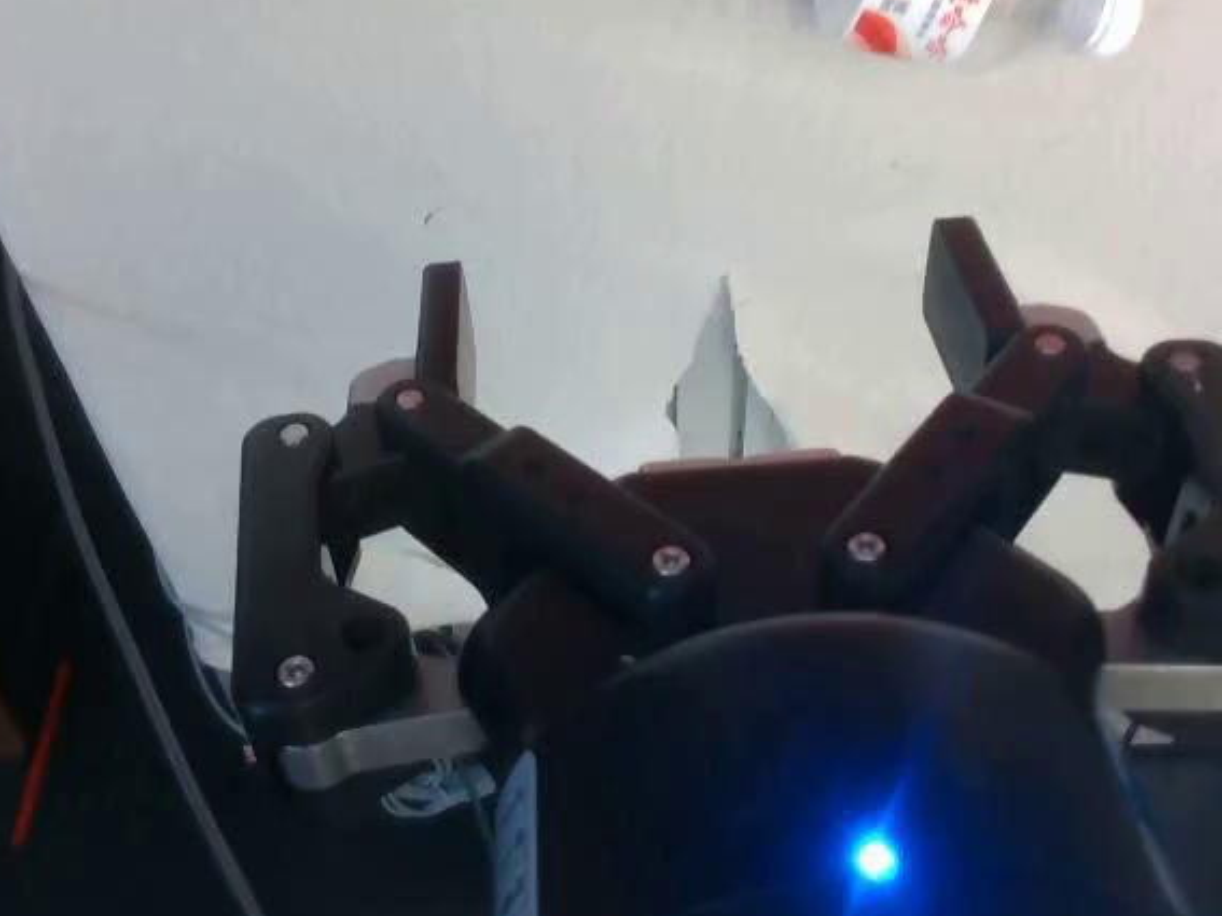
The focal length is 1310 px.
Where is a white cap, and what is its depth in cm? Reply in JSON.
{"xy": [1104, 5], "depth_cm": 52.5}
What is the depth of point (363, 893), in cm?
107.7
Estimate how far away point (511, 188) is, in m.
0.64
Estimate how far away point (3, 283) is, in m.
1.58
